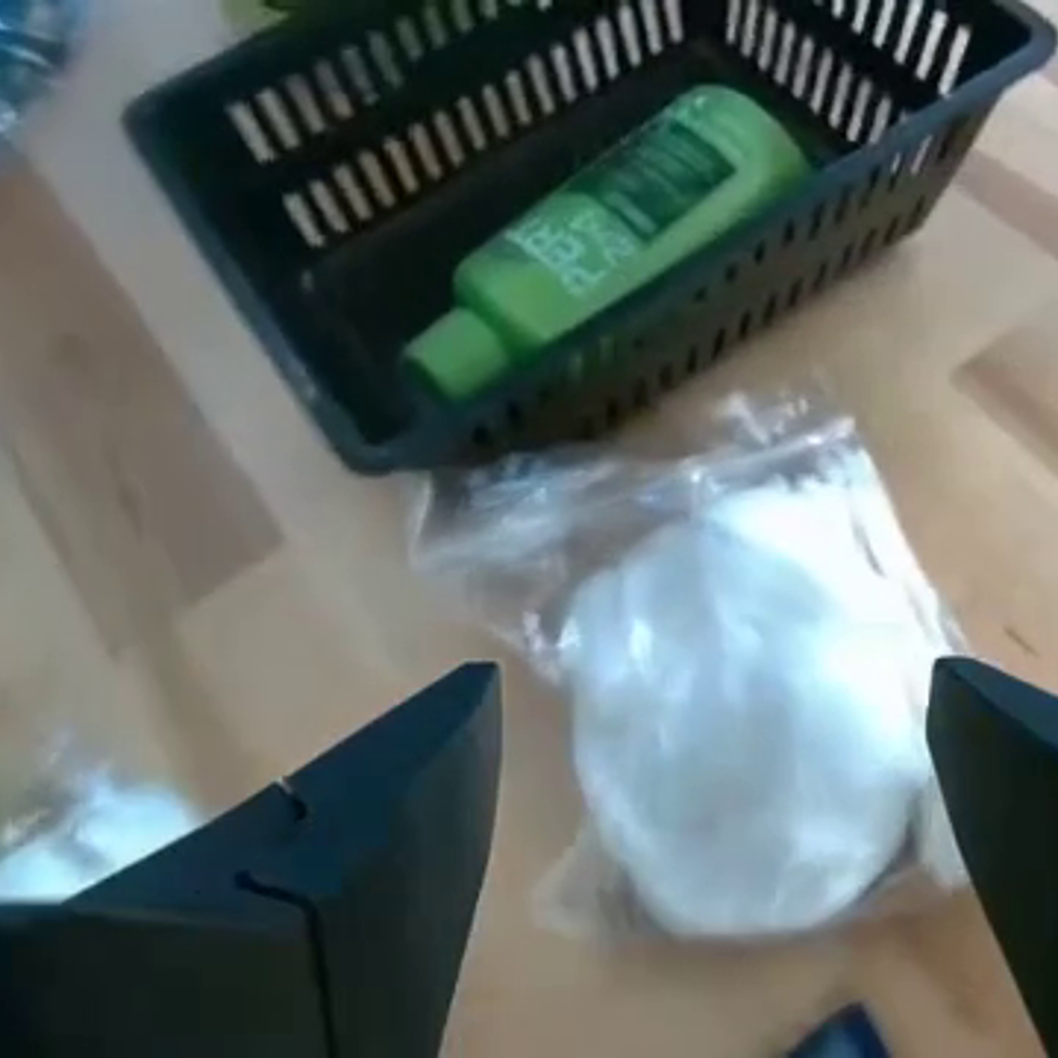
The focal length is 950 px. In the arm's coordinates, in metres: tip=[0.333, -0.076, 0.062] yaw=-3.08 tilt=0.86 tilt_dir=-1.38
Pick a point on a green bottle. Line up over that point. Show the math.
Green bottle: at (609, 218)
Spot straight below the gripper: (753, 793)
Error right in the image ~ -0.024 m
Error up in the image ~ 0.115 m
Image right, in the arm's axes = (cos(yaw), sin(yaw)) = (cos(-3.08), sin(-3.08)) = (-0.998, -0.062)
Image up, in the arm's axes = (-sin(yaw), cos(yaw)) = (0.062, -0.998)
Move = error right * image right + error up * image up = -0.024 * (-0.998, -0.062) + 0.115 * (0.062, -0.998) = (0.031, -0.113) m
Target = tip + move = (0.333, -0.076) + (0.031, -0.113) = (0.364, -0.189) m
Distance to move = sqrt(0.031**2 + (-0.113)**2) = 0.117 m
Lined up before moving (within 0.02 m)? 0.117 >= 0.02, so no
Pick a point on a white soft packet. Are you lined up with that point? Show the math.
White soft packet: at (730, 706)
Spot straight below the gripper: (753, 793)
Error right in the image ~ -0.003 m
Error up in the image ~ 0.014 m
Image right, in the arm's axes = (cos(yaw), sin(yaw)) = (cos(-3.08), sin(-3.08)) = (-0.998, -0.062)
Image up, in the arm's axes = (-sin(yaw), cos(yaw)) = (0.062, -0.998)
Move = error right * image right + error up * image up = -0.003 * (-0.998, -0.062) + 0.014 * (0.062, -0.998) = (0.004, -0.014) m
Target = tip + move = (0.333, -0.076) + (0.004, -0.014) = (0.337, -0.090) m
Distance to move = sqrt(0.004**2 + (-0.014)**2) = 0.015 m
Lined up (within 0.02 m)? 0.015 < 0.02, so yes
